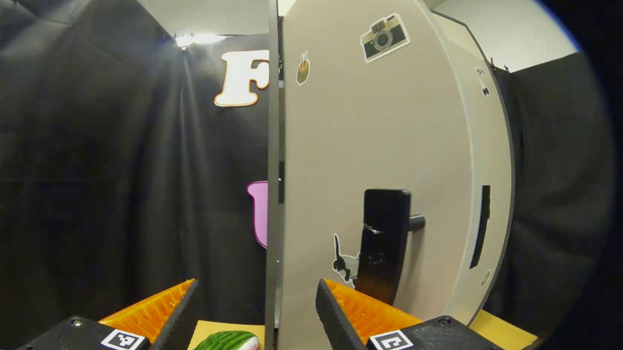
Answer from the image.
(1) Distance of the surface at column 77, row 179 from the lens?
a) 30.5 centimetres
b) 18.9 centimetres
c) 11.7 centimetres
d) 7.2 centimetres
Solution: a)
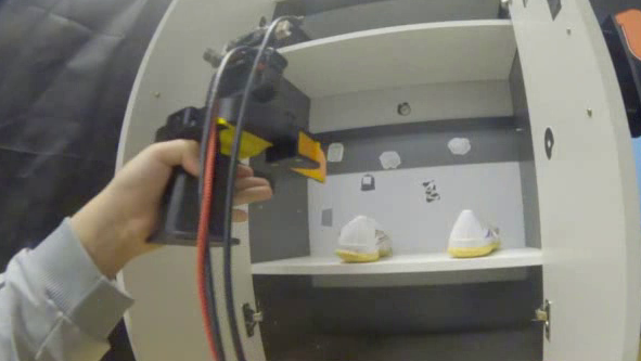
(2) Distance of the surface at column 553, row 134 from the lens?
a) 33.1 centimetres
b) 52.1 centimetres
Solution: a)
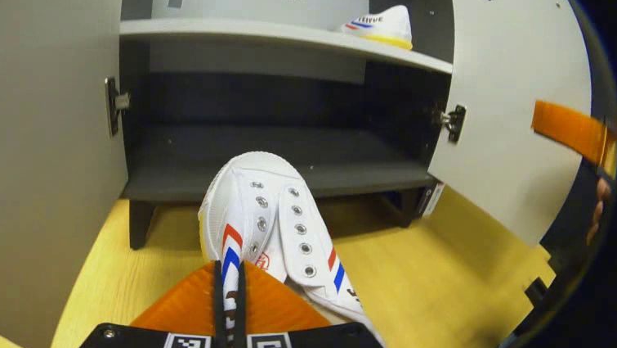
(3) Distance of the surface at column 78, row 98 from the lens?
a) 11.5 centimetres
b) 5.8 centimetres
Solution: a)
